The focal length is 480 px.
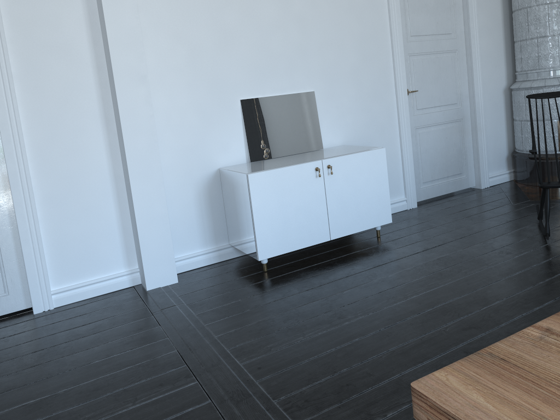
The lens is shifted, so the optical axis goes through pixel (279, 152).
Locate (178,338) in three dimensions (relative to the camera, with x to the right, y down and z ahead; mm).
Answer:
(-549, 1005, 2607)

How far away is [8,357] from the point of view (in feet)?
8.58

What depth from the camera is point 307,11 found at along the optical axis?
13.4 ft

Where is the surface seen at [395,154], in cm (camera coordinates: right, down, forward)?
(110, 2, 460)

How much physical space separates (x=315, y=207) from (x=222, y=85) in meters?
1.19

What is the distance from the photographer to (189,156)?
365 cm

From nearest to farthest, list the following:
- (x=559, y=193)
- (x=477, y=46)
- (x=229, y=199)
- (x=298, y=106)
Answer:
(x=229, y=199) < (x=298, y=106) < (x=559, y=193) < (x=477, y=46)

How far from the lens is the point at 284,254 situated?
380 cm

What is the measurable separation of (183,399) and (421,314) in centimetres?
128

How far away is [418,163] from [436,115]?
54 cm

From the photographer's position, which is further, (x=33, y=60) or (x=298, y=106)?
(x=298, y=106)

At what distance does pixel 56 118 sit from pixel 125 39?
2.30 feet

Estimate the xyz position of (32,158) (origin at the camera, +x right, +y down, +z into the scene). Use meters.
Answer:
(-1.62, 0.04, 3.15)

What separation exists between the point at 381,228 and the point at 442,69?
1.85 metres

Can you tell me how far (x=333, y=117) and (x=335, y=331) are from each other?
2.16 metres

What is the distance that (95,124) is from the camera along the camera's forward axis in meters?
3.32

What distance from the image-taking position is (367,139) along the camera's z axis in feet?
14.5

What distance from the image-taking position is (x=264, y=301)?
296cm

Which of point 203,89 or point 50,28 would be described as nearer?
point 50,28

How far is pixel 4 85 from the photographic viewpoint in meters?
3.03

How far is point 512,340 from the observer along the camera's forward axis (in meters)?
0.92

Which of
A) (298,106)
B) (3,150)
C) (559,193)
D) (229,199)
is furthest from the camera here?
(559,193)

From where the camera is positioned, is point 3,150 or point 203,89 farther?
point 203,89
